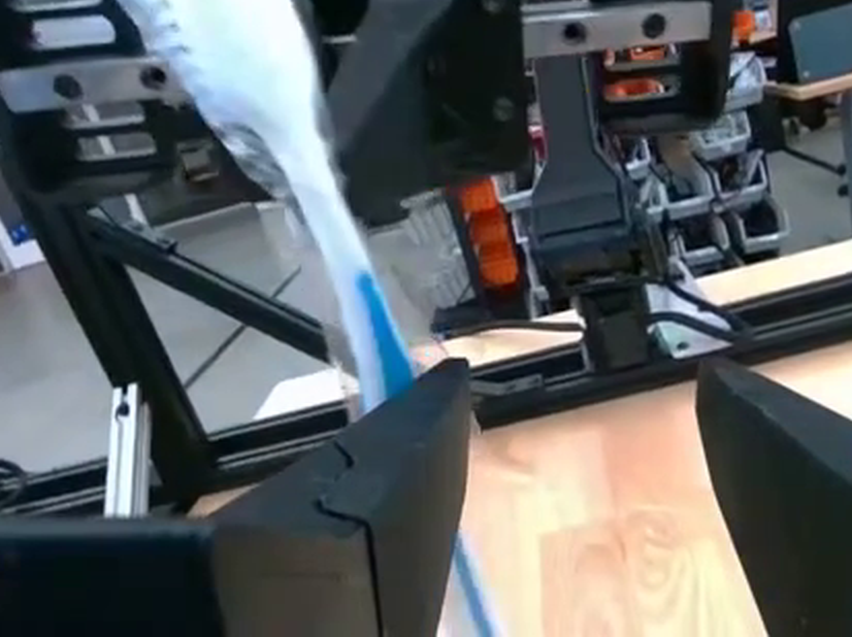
- In which lateral direction, left or right, does the toothbrush sit relative to the gripper?
- Left
- Measure how far the toothbrush sits above or below the gripper's centerline in the wrist view. (in mm)
- Up 56 mm
